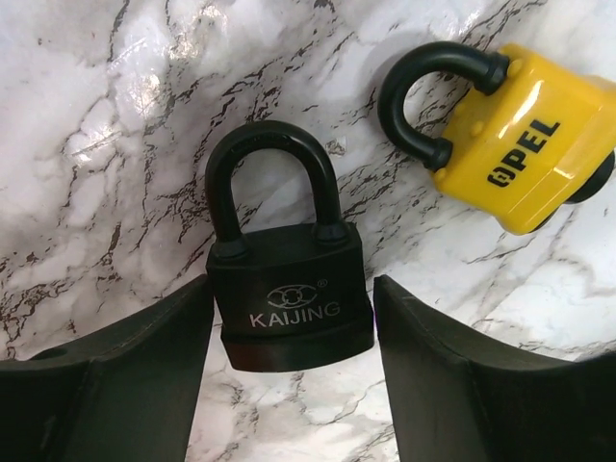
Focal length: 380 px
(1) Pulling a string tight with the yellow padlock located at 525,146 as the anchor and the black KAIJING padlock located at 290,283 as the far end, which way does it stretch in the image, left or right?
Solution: left
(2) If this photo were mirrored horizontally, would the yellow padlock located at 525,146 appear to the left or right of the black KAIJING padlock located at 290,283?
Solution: left
